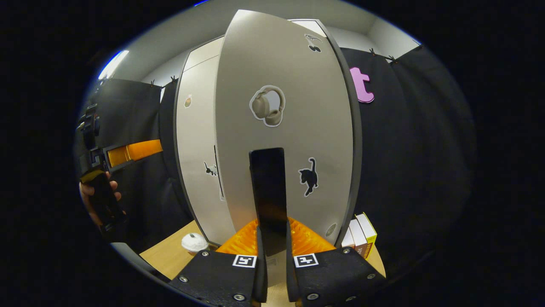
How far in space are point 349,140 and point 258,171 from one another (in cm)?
15.7

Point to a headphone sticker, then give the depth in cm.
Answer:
(267, 105), 13.2 cm

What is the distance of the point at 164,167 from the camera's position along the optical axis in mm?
686

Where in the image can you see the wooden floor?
(170, 255)

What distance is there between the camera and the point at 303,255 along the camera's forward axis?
0.07m

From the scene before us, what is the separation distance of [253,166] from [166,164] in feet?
2.96

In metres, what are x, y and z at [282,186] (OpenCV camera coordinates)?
(0.009, 0.033, 0.129)

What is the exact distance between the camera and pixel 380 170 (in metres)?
0.57

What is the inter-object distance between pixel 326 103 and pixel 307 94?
34mm

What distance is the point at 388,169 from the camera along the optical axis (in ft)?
1.80

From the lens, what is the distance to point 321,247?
0.260ft

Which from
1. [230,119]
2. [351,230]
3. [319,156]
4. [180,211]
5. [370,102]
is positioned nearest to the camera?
[230,119]

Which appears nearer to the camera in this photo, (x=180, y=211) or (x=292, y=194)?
(x=292, y=194)

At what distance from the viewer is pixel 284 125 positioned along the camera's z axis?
14.2 cm

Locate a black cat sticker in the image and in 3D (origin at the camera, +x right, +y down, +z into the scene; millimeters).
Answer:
(309, 175), at (44, 27, 162)

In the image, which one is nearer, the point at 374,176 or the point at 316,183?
the point at 316,183

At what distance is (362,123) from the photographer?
57.9 centimetres

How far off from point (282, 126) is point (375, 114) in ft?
2.32

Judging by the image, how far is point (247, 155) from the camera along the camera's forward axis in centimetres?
12.7

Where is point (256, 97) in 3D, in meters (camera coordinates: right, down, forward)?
(-0.017, -0.069, 0.126)
